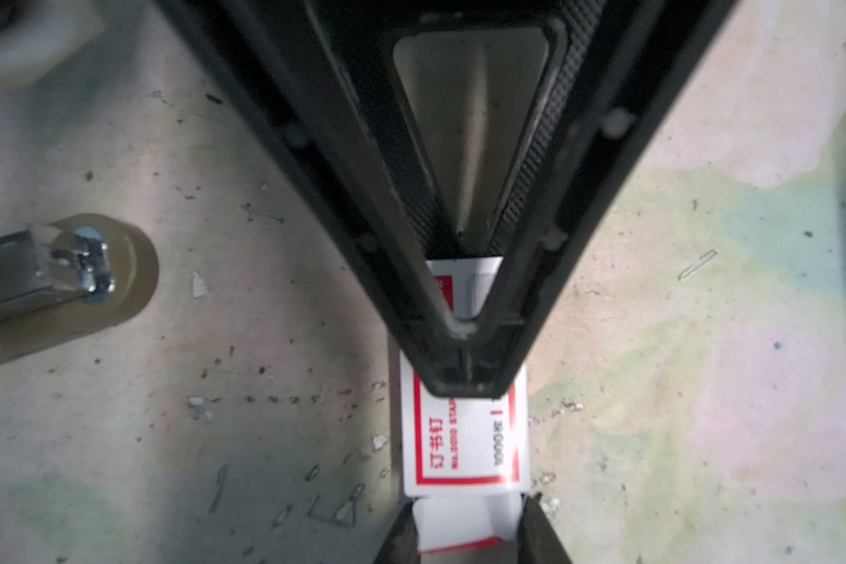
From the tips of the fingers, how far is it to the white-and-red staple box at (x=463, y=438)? 2 cm away.
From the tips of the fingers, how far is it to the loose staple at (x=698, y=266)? 9 cm away.
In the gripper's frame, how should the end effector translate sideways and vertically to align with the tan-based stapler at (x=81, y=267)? Move the gripper 9 cm to the left and 5 cm up.
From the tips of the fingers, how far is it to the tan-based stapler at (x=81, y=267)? 11 cm away.
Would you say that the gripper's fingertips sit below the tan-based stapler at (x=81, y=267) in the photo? Yes.
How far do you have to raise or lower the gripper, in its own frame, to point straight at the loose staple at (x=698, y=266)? The TCP, moving up or down in the tool frame to center on the loose staple at (x=698, y=266), needs to go 5 cm up.
